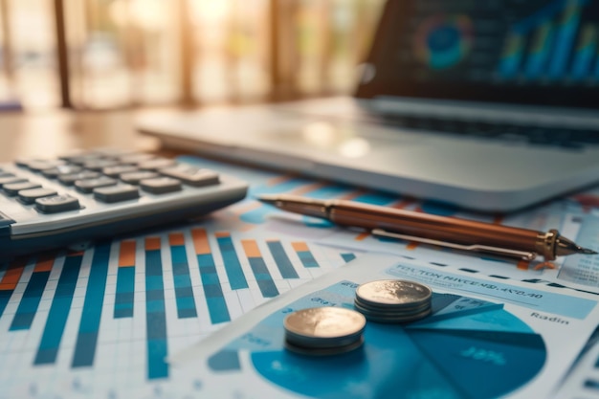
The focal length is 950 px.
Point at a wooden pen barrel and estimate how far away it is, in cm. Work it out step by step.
Pixel: (438, 227)
Opposite edges: (329, 210), (553, 250)
Apparent span = sqrt((553 - 329)**2 + (250 - 210)**2) = 228 px
Actual span ~ 8.2 cm
Distance from the camera = focal length * actual span / apparent span = 950 * 8.2 / 228 = 34.2 cm
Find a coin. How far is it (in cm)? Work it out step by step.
Pixel: (323, 330)
Opposite edges: (285, 332), (364, 328)
Apparent span = sqrt((364 - 285)**2 + (332 - 328)**2) = 79 px
Actual span ~ 2.2 cm
Distance from the camera = focal length * actual span / apparent span = 950 * 2.2 / 79 = 26.5 cm
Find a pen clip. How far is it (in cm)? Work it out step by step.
Pixel: (457, 246)
Opposite edges: (373, 232), (536, 255)
Apparent span = sqrt((536 - 373)**2 + (255 - 232)**2) = 165 px
Actual span ~ 5.7 cm
Distance from the camera = focal length * actual span / apparent span = 950 * 5.7 / 165 = 32.8 cm
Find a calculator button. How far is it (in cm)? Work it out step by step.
Pixel: (191, 175)
Opposite edges: (159, 170), (218, 180)
Apparent span = sqrt((218 - 159)**2 + (180 - 170)**2) = 60 px
Actual span ~ 2.4 cm
Distance from the camera = focal length * actual span / apparent span = 950 * 2.4 / 60 = 38.0 cm
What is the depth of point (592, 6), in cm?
53.8
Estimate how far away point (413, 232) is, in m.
0.350
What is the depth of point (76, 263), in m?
0.327
